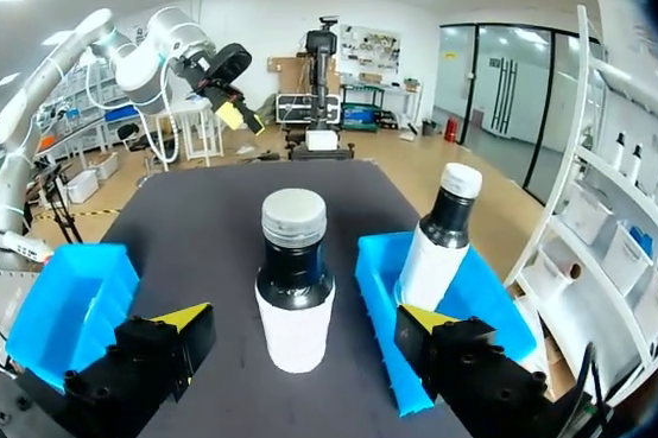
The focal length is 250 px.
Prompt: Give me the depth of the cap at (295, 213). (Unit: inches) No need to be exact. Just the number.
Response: 6

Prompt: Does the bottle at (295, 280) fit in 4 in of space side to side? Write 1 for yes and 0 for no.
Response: 1

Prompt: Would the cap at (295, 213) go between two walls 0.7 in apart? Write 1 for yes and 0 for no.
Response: 0

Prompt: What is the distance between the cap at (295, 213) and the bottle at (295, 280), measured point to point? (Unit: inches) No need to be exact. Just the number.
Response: 2

